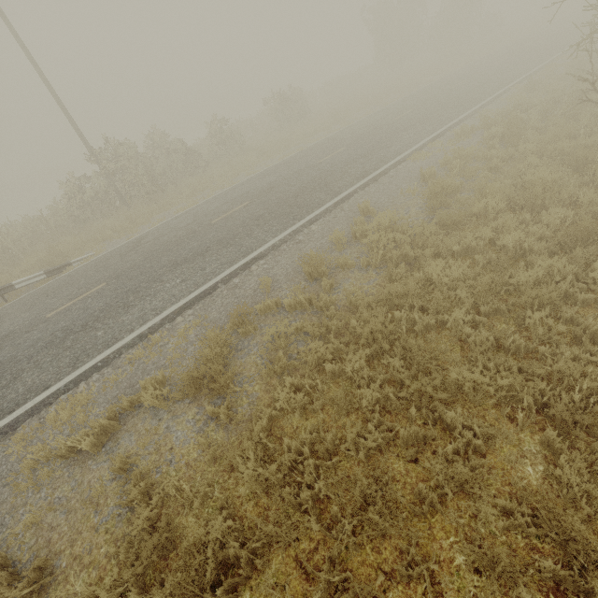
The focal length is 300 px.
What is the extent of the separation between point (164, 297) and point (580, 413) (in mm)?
8140

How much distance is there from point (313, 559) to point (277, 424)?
66.0 inches

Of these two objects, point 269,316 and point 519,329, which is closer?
point 519,329

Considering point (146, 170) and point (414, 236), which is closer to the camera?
point (414, 236)

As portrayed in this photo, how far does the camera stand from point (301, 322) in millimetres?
5570

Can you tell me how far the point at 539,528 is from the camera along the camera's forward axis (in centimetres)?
295

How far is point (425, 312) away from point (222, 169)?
16462 millimetres

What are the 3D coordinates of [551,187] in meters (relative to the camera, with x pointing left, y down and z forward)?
(-5.96, -2.63, 7.05)

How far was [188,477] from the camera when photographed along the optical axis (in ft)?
14.0

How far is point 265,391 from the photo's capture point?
4996 millimetres

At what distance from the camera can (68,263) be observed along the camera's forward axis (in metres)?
12.3

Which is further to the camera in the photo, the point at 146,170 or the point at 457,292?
the point at 146,170

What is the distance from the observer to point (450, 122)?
13102mm

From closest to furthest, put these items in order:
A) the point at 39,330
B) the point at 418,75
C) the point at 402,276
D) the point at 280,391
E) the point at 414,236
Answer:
the point at 280,391
the point at 402,276
the point at 414,236
the point at 39,330
the point at 418,75

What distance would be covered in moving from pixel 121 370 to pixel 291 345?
3.75 m

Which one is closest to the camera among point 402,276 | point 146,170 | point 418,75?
point 402,276

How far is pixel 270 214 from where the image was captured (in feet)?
33.8

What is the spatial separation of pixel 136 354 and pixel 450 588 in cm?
628

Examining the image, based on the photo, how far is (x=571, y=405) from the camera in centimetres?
340

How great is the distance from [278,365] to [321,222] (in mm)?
5538

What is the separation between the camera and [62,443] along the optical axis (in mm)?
4785

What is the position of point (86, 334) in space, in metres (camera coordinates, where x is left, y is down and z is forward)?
(5.30, 0.87, 7.46)

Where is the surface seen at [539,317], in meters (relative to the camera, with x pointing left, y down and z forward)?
(-3.39, 0.26, 4.21)
